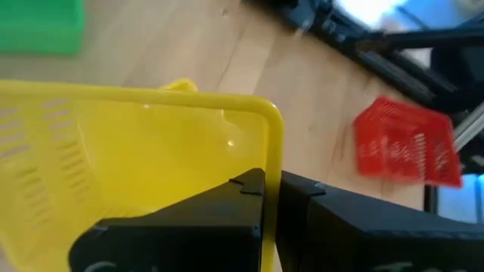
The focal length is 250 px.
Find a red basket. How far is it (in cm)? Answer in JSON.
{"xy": [405, 153], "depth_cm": 41.5}
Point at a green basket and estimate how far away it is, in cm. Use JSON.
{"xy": [41, 23], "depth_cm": 21.6}
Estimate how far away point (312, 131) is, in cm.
35.7
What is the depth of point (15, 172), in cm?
14.0
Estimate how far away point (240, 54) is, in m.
0.348
